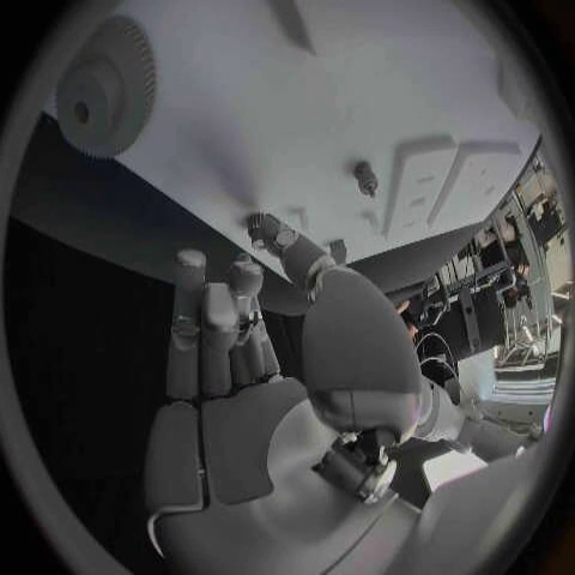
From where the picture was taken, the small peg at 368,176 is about 9cm away.
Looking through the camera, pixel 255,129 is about 7cm away.
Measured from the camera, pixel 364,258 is 25cm away.
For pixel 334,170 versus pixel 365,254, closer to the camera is pixel 334,170.
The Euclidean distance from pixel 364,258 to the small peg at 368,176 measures 18cm.
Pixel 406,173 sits 9cm from the camera.
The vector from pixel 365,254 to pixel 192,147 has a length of 24cm.
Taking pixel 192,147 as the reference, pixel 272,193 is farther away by 4cm.
